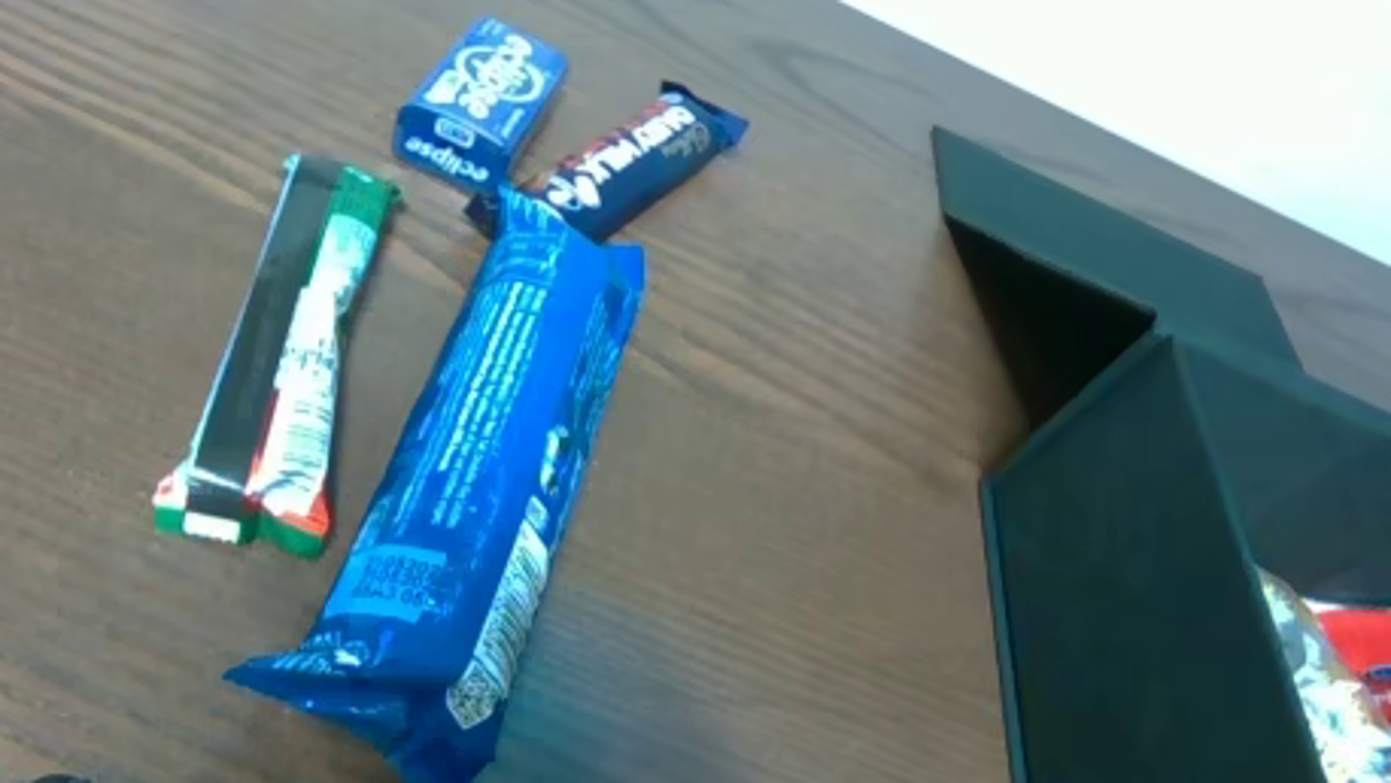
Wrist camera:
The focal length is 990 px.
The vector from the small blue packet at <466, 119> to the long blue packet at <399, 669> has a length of 0.207 m.
